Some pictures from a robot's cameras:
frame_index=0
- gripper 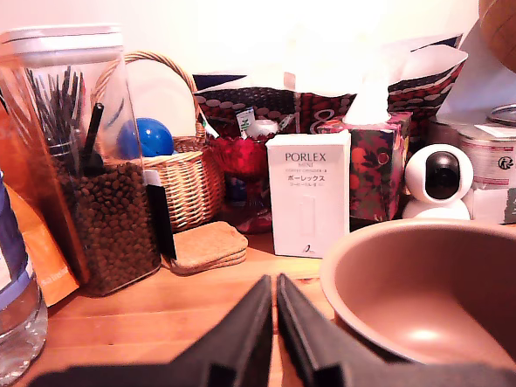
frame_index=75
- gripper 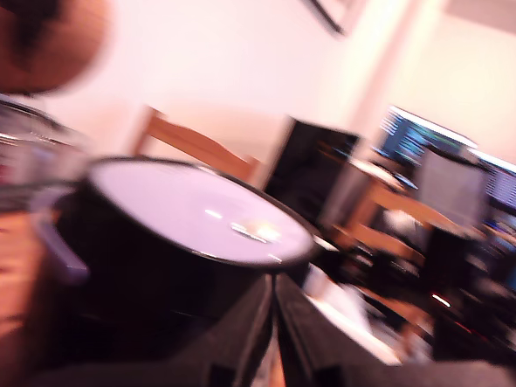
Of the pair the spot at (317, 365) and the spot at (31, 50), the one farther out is the spot at (31, 50).
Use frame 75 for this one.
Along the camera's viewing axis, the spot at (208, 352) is 8.4 cm out.
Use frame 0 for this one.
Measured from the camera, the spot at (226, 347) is 8.5 cm away.
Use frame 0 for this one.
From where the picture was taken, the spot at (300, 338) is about 8.8 cm away.
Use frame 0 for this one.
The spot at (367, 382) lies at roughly 5.4 cm from the camera.
